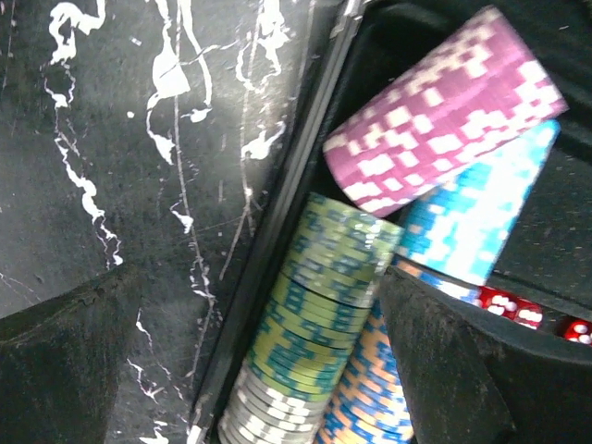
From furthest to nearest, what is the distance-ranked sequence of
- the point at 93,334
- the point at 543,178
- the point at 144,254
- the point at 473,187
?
the point at 543,178 → the point at 144,254 → the point at 473,187 → the point at 93,334

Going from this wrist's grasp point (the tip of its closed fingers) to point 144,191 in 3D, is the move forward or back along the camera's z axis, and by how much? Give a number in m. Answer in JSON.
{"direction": "forward", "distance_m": 0.022}

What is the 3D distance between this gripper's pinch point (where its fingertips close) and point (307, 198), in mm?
34

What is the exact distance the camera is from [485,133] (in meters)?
0.122

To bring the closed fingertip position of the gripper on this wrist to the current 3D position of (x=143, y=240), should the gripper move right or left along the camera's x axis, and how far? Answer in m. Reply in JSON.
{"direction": "left", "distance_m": 0.054}

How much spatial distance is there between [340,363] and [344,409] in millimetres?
27

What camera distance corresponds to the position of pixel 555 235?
0.696ft

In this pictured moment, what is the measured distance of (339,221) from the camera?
0.146 metres

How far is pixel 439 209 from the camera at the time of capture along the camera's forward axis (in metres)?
0.159

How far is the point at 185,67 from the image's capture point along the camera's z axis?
0.540ft

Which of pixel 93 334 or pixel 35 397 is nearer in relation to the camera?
pixel 35 397

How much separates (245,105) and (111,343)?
4.31 inches

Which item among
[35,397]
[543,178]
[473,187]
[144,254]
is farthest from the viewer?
[543,178]

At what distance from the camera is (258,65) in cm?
17.1

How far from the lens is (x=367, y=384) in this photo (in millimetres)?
166

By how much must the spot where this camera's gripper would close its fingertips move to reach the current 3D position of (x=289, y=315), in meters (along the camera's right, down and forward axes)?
(0.011, 0.016, 0.002)

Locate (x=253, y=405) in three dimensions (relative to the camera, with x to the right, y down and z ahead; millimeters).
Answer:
(-17, 72, 155)

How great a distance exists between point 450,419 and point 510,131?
0.269 ft

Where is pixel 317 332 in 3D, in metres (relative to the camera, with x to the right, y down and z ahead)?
(0.008, 0.041, 0.149)

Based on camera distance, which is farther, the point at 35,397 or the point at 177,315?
the point at 177,315

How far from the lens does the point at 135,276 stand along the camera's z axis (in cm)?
13.8

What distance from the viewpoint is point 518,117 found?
0.118m

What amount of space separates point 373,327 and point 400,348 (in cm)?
3.9

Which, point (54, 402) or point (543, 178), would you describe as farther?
point (543, 178)

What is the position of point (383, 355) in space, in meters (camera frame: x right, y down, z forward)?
(0.035, 0.054, 0.164)

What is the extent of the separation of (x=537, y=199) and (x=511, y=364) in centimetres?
15.9

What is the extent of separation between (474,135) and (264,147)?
0.287 feet
